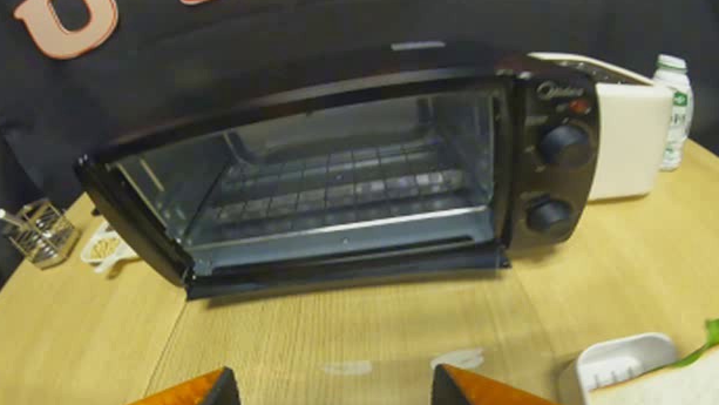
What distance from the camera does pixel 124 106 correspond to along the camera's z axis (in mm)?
715

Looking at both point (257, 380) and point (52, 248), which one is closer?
point (257, 380)

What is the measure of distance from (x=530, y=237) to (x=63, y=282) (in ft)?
1.953

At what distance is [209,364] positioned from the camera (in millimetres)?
279

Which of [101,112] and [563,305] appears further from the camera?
[101,112]

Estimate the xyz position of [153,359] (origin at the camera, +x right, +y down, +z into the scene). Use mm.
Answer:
(-192, 163, 291)

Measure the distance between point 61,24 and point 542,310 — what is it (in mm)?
1006

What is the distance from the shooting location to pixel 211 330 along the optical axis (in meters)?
0.313

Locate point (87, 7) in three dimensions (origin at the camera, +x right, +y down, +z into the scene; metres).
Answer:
(-0.543, -0.493, 0.542)

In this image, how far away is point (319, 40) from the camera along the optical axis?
635 mm

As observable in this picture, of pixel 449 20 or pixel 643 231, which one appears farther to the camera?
pixel 449 20

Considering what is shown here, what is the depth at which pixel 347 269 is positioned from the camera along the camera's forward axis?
0.323m

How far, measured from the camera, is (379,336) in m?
0.280

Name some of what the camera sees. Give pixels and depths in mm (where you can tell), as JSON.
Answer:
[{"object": "black toaster oven", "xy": [348, 170]}, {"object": "white appliance", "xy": [629, 142], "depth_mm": 306}, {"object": "small bottle", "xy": [676, 109]}, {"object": "wooden table", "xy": [337, 333], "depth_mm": 289}, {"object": "clear holder", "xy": [40, 231]}, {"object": "small white tray", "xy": [623, 358], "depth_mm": 194}]

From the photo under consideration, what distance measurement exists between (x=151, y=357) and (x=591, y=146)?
416 mm

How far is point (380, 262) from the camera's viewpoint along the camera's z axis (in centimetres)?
31.9

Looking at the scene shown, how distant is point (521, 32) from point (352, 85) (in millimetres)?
556

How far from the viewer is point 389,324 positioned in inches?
11.36
